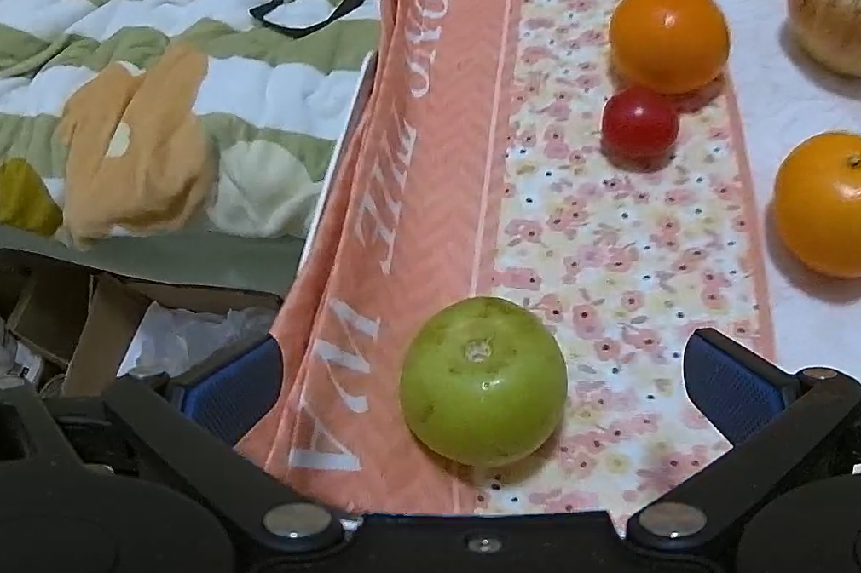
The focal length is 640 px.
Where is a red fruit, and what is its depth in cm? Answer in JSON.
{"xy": [637, 120], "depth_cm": 26.0}
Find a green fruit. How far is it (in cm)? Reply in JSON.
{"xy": [485, 378], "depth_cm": 17.7}
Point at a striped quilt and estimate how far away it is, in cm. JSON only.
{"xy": [78, 82], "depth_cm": 63.2}
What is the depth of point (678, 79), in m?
0.28
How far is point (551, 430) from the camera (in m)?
0.19
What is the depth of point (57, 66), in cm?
64.3
